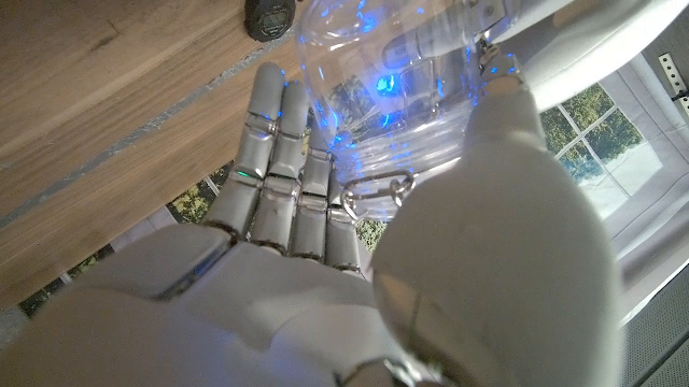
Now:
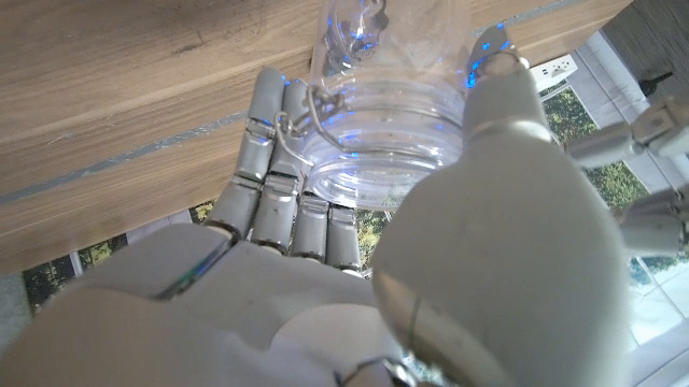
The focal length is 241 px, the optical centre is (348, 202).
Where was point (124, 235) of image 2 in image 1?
[108, 246]
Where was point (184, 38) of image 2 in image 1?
[95, 31]
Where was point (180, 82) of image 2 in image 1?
[109, 81]
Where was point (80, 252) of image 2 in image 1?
[69, 272]
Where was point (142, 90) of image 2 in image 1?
[71, 100]
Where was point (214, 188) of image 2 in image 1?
[186, 179]
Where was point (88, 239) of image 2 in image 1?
[73, 258]
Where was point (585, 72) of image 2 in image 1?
out of view
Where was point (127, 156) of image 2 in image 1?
[81, 170]
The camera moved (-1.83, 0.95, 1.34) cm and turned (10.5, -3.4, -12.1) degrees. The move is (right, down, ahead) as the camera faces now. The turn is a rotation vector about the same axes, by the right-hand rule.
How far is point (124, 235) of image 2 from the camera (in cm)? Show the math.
Same point in image 1: (108, 246)
Lens distortion: small
With the camera's turn undone = (108, 246) rotated by (-10.5, 3.4, 12.1) degrees = (120, 240)
Disparity in y = 240 - 235 = 5 px, too small to triangulate
Estimated depth ≈ 57.0 cm
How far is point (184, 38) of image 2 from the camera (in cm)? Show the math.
Same point in image 1: (95, 31)
Lens distortion: small, but non-square pixels can throw off triangulation
Estimated depth ≈ 23.4 cm
